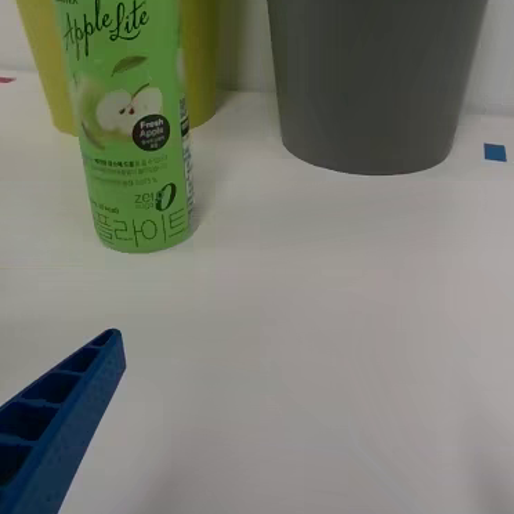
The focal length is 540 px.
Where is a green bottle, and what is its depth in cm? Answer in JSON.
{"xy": [118, 13], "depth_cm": 26.6}
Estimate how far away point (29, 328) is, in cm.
27.2
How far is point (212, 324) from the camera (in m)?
0.28
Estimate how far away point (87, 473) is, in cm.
20.5
